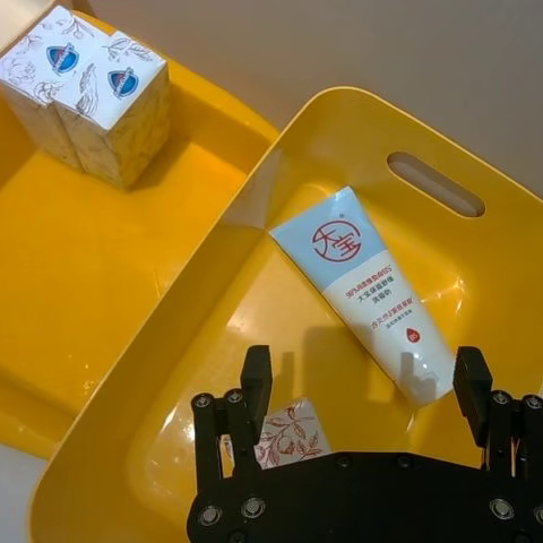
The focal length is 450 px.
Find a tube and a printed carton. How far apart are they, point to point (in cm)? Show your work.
Tube: at (365, 294), depth ≈ 34.4 cm
Printed carton: at (286, 433), depth ≈ 32.6 cm
Offset across the image ≈ 11.7 cm
Depth offset = 34.4 - 32.6 = 1.8 cm
Straight-line distance = √(offset across the image² + depth offset²) = √(11.7² + 1.8²) = 11.8 cm
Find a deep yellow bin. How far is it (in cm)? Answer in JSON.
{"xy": [539, 222], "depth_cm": 30.1}
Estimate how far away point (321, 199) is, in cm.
37.9
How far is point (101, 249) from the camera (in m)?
0.331
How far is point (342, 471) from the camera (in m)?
0.115
